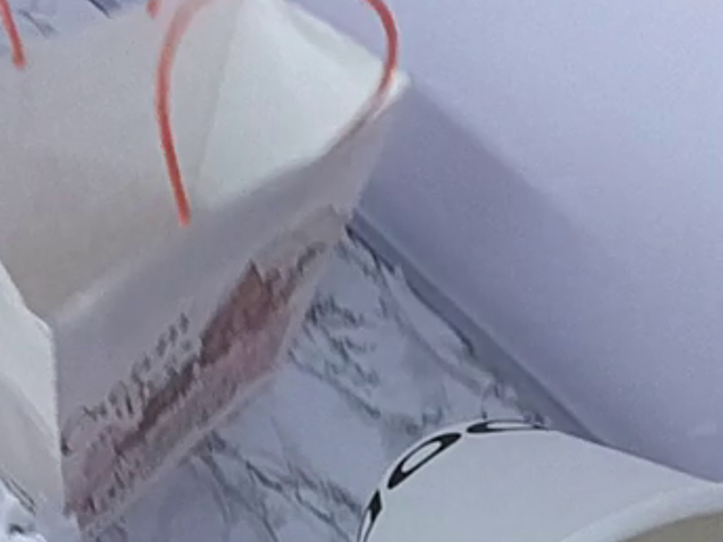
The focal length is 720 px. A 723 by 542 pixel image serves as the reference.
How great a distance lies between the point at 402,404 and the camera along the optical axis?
1.831 feet

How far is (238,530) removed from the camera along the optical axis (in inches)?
17.79

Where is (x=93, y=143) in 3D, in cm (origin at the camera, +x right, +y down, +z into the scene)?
(-13.1, -6.4, 33.7)

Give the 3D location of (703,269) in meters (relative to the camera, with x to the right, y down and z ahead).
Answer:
(0.252, -0.005, 0.496)

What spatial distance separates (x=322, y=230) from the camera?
14.51 inches

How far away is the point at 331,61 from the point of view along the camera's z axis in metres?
0.352

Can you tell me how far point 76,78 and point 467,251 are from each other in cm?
39.7

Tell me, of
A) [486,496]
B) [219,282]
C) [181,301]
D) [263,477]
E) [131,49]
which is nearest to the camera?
[486,496]

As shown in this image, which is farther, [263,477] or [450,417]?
[450,417]

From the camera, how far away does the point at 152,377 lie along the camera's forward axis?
30.7 centimetres

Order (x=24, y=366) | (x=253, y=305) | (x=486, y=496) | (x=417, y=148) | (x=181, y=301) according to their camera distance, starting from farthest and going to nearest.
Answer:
(x=417, y=148)
(x=253, y=305)
(x=181, y=301)
(x=24, y=366)
(x=486, y=496)

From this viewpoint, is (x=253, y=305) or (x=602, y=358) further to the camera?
(x=602, y=358)

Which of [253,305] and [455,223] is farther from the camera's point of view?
[455,223]

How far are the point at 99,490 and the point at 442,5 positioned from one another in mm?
419

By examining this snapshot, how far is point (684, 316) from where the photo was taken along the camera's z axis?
20.52 inches

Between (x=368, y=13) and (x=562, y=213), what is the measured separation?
227mm

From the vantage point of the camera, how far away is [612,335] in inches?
22.51

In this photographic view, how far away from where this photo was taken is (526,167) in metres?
0.556

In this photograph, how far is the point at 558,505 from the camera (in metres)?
0.082

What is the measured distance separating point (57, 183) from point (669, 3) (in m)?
0.387

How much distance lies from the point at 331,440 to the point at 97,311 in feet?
1.064

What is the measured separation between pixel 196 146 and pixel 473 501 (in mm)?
339

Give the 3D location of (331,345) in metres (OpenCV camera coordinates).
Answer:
(-0.024, 0.058, 0.567)
